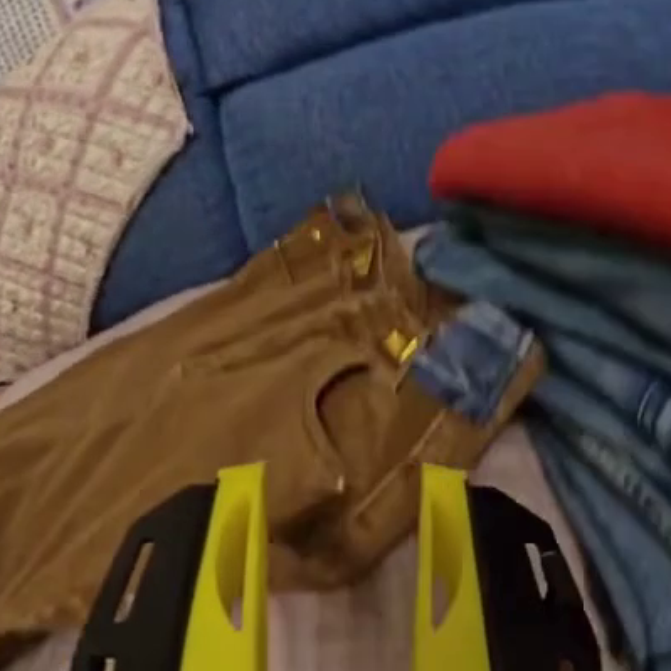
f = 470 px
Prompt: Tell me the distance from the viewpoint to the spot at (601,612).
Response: 33.4 cm

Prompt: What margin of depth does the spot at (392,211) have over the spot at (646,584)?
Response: 92.0 cm

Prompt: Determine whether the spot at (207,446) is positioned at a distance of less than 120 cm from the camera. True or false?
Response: true

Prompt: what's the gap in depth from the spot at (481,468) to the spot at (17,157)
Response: 81.3 cm

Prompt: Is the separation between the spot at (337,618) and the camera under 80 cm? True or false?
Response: true

